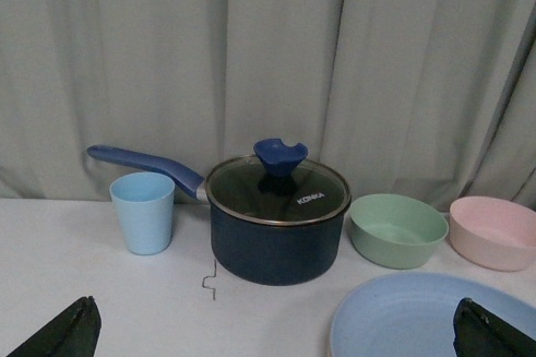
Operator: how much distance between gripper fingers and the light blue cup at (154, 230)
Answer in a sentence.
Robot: From the fingertips, the distance to the light blue cup at (154, 230) comes to 0.428 m.
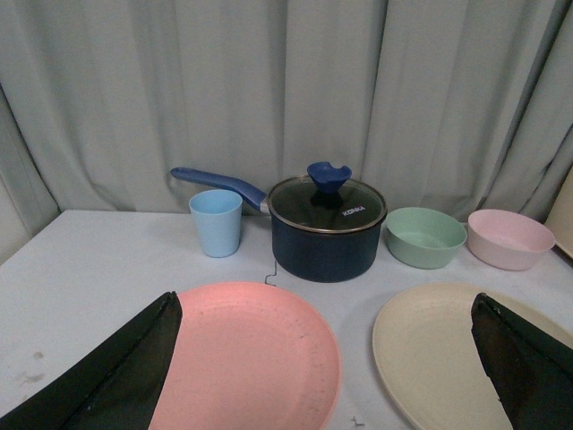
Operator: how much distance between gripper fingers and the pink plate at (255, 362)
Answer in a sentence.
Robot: From the fingertips, the distance to the pink plate at (255, 362) comes to 0.310 m.
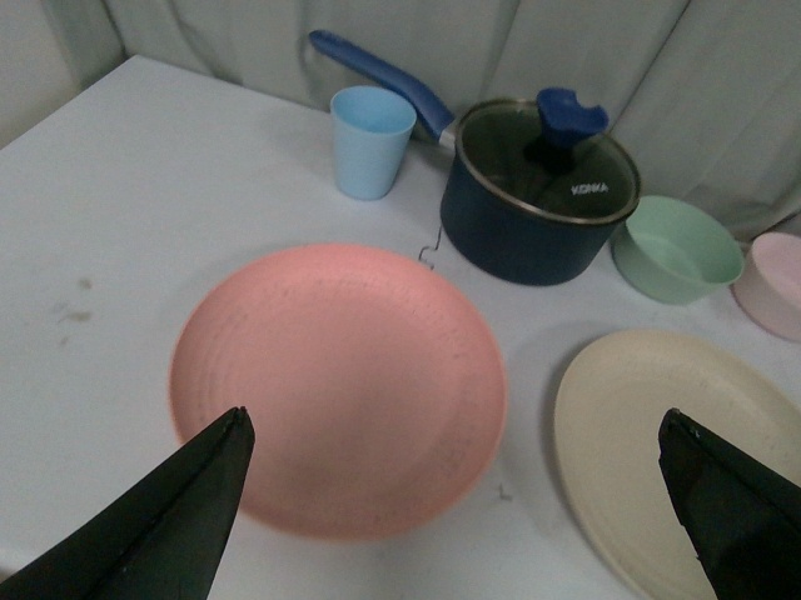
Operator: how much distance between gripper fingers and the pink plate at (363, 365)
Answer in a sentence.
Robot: From the fingertips, the distance to the pink plate at (363, 365) comes to 0.272 m.
